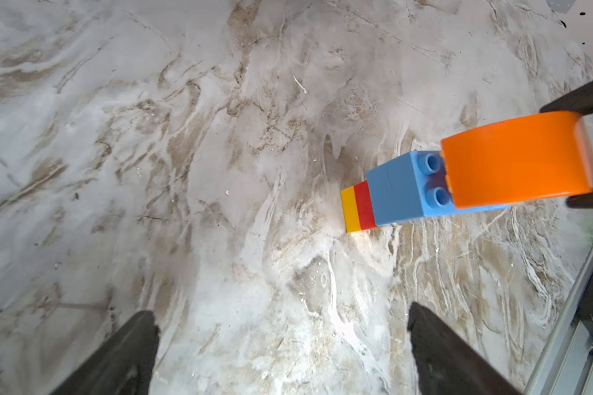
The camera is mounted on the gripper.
<question>Give the two-axis move, ignoring depth, that centers the gripper on the blue brick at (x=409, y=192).</question>
<answer>Right by 6.5 centimeters / up by 0.4 centimeters.</answer>
<question>At what distance from the camera does the blue brick appear?</question>
<answer>15.2 centimeters.</answer>
